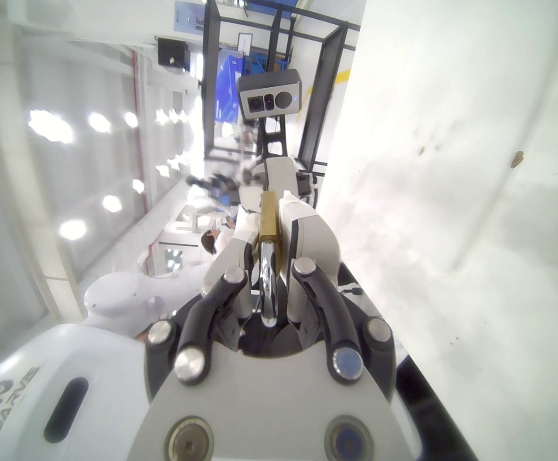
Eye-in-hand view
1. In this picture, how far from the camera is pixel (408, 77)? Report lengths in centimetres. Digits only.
29.4
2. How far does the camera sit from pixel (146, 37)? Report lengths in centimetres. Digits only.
326.3
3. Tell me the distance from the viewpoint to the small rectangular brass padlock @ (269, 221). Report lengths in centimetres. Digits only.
11.5
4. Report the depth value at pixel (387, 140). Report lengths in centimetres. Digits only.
33.3
